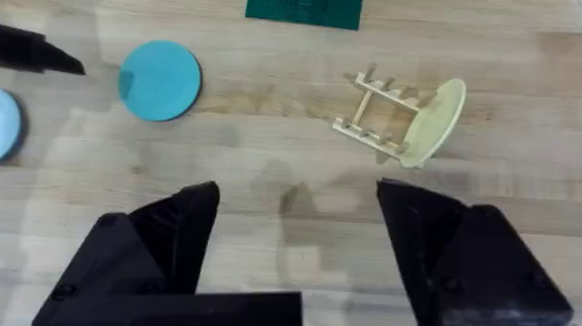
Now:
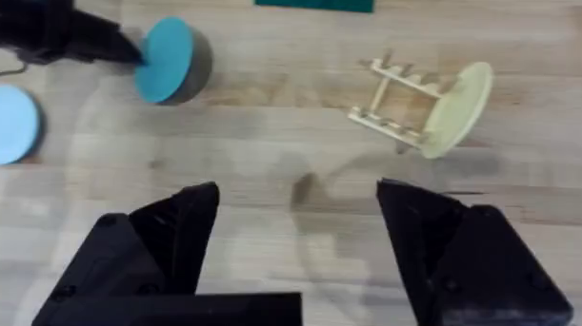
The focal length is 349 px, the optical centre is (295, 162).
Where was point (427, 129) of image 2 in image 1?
[405, 141]
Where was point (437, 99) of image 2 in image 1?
[416, 112]
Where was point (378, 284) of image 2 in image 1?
[359, 291]
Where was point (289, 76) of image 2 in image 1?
[275, 87]
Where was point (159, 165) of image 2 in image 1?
[143, 171]
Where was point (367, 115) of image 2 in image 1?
[350, 126]
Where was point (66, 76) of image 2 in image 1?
[51, 79]
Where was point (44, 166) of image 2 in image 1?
[23, 169]
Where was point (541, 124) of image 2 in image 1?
[511, 138]
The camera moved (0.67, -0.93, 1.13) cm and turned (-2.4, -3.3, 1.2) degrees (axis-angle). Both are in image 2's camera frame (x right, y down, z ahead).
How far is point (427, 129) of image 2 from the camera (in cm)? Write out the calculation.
In image 1: (405, 141)
Lens distortion: small
With the camera's turn undone = (405, 141) rotated by (2.4, 3.3, -1.2) degrees = (427, 123)
Parallax in y = 123 - 129 = -6 px, too small to triangulate
Estimated depth: about 42.2 cm
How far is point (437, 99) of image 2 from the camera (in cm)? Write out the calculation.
In image 1: (416, 112)
Lens distortion: small
With the camera's turn undone = (416, 112) rotated by (2.4, 3.3, -1.2) degrees = (439, 93)
Parallax in y = 93 - 99 = -6 px, too small to triangulate
Estimated depth: about 43.6 cm
